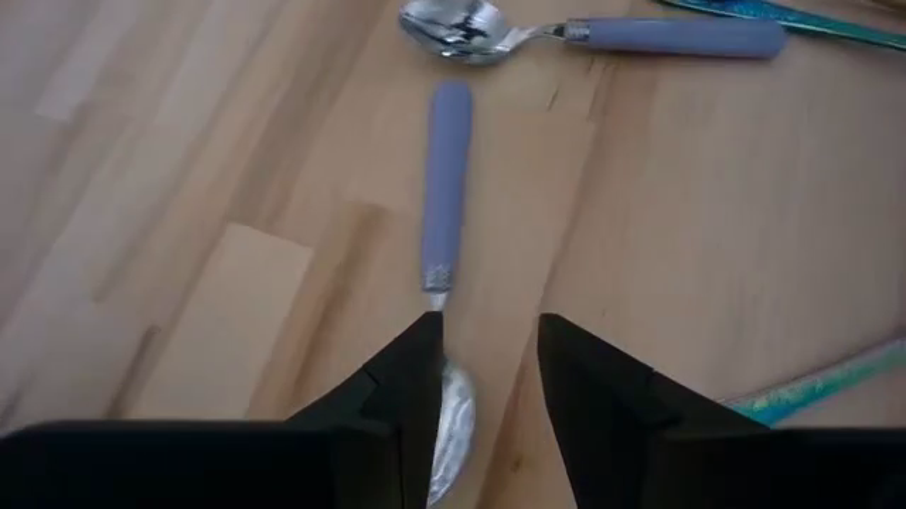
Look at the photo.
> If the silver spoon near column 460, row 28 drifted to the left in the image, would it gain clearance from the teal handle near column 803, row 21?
yes
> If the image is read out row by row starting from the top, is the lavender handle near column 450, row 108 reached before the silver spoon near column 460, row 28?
no
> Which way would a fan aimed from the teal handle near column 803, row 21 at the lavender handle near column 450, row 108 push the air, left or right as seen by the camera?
left
